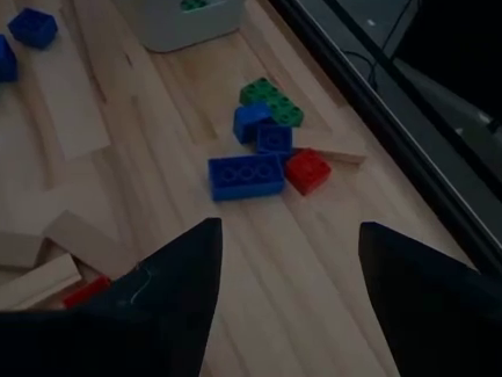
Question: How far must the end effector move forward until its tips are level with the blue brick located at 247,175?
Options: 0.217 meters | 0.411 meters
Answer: 0.217 meters

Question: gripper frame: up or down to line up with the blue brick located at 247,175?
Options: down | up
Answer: down

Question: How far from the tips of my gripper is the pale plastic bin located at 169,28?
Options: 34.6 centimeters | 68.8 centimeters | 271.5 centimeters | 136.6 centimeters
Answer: 34.6 centimeters

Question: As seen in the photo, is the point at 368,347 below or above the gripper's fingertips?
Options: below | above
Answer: below

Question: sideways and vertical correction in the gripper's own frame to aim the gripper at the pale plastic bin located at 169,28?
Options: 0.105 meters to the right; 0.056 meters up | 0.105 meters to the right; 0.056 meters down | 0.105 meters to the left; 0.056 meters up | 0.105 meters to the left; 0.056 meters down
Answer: 0.105 meters to the left; 0.056 meters up

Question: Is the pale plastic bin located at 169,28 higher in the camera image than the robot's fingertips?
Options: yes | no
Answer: yes

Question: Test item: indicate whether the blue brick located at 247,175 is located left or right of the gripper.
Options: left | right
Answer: left

